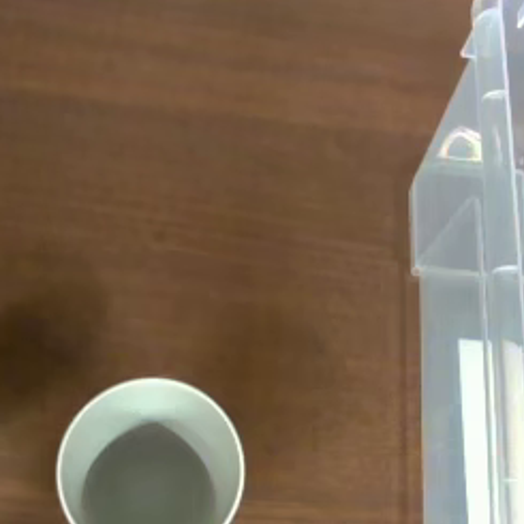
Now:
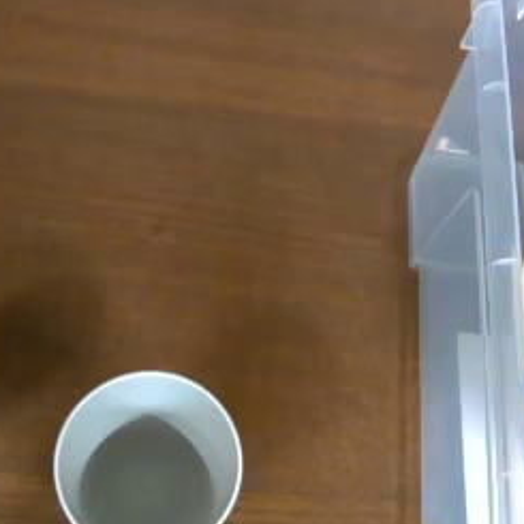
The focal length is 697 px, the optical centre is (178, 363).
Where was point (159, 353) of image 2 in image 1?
[162, 360]
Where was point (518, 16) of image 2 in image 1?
[519, 24]
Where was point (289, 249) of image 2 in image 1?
[291, 255]
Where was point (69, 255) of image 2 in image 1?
[72, 262]
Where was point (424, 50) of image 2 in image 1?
[425, 58]
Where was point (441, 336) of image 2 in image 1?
[442, 343]
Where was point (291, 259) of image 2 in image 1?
[293, 266]
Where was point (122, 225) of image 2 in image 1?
[125, 232]
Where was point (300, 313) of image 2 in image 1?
[302, 319]
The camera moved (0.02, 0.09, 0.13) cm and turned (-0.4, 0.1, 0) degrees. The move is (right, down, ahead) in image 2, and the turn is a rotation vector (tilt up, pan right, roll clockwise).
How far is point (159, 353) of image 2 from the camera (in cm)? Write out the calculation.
Match in image 1: (162, 360)
Lens distortion: small
Corrected for the turn = (162, 360) rotated by (0.4, -0.1, 0) degrees = (161, 355)
Parallax in x = 161 - 159 = 2 px, too small to triangulate
Depth ≈ 38.8 cm
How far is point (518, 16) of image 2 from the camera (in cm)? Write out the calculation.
Match in image 1: (519, 24)
Lens distortion: too large to triangulate
Depth ≈ 32.0 cm
